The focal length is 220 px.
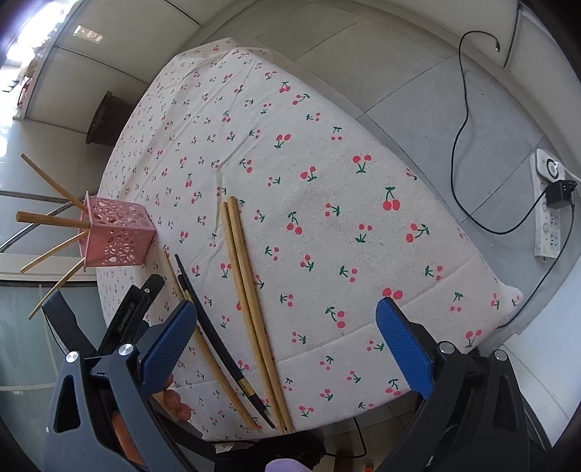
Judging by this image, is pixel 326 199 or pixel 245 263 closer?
pixel 326 199

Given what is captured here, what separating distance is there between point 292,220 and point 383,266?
7.8 cm

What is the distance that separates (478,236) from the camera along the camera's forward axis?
0.30 metres

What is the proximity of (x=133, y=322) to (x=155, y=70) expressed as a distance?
4.001ft

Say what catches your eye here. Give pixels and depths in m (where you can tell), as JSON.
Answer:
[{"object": "black chopstick", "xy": [214, 327], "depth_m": 0.212}, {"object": "black cable", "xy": [467, 109]}, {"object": "power strip", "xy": [548, 211]}]

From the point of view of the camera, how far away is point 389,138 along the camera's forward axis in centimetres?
38.4

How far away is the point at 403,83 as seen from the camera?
1.190ft

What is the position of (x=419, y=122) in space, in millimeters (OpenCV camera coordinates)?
(272, -242, 352)

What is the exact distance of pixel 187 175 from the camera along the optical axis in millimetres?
247

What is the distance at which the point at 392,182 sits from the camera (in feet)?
0.47

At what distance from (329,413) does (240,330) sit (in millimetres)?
114

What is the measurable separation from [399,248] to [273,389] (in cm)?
16.1

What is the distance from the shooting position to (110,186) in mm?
381

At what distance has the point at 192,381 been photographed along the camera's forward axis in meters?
0.23

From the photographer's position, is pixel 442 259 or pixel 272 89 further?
pixel 272 89

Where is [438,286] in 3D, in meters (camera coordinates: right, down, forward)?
(0.103, 0.032, 0.124)

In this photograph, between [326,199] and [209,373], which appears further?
[209,373]

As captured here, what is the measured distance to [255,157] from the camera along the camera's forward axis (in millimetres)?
200
